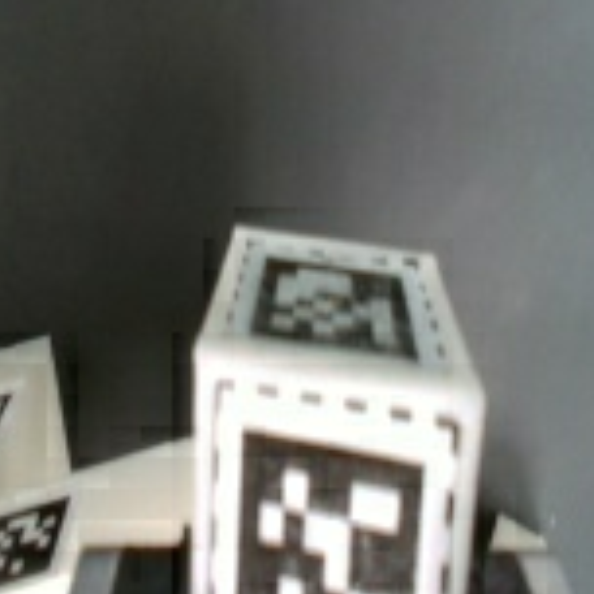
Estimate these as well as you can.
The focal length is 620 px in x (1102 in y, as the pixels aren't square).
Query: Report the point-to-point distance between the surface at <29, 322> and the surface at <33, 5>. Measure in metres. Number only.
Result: 0.065
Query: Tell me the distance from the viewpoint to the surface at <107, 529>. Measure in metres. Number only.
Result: 0.144
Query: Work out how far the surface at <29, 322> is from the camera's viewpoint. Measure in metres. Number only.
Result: 0.227
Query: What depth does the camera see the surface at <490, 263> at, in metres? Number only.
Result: 0.239
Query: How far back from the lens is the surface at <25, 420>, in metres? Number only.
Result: 0.202
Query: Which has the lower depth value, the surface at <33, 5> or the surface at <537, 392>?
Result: surface at <33, 5>
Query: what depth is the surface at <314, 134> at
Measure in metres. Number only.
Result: 0.224
